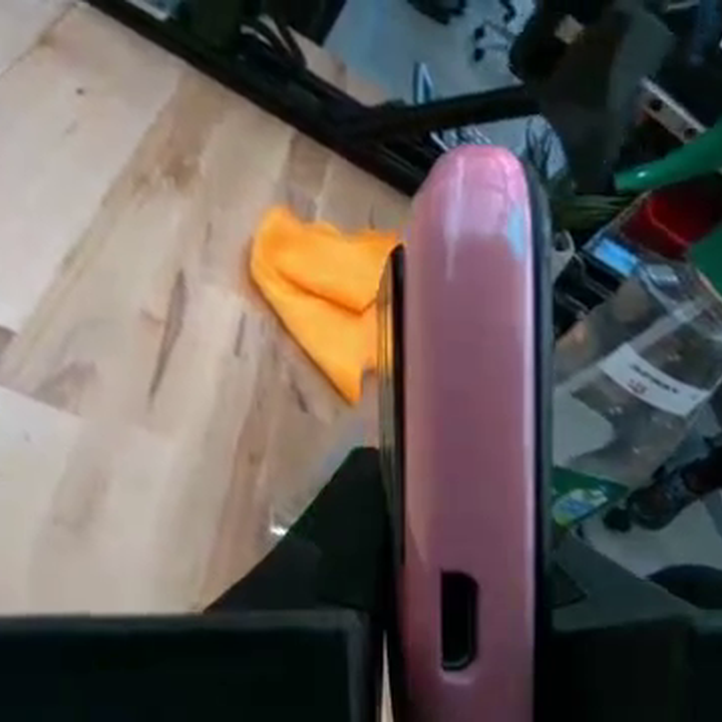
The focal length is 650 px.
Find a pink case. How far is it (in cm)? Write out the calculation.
Position in the image: (470, 311)
Edges: (404, 433), (535, 435)
Size in the image = √((535 − 404)² + (435 − 433)²) = 131 px
Real size ≈ 1.2 cm
Depth = focal length × real size ÷ size in the image = 650 × 1.2 ÷ 131 = 6.0 cm
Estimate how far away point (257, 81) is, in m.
0.534
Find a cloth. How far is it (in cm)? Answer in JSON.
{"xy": [317, 263], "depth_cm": 43.4}
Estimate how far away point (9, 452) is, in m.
0.273
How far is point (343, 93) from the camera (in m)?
0.591
